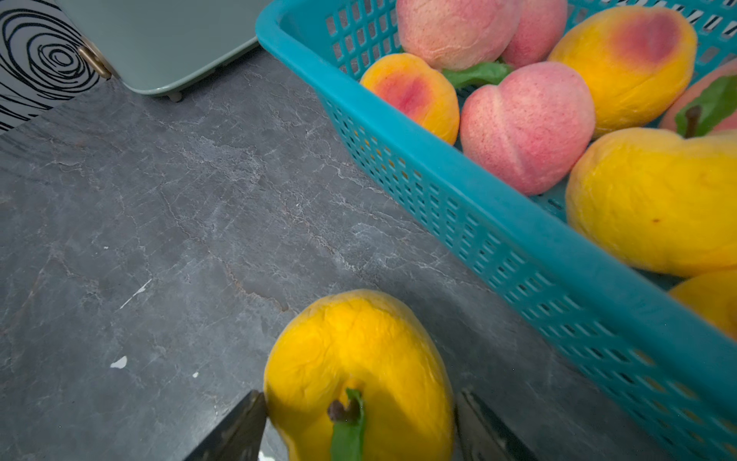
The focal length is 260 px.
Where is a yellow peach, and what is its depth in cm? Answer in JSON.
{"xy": [356, 346], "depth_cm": 9.2}
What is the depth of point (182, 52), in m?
0.274
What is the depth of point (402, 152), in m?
0.086
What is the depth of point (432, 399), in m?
0.085
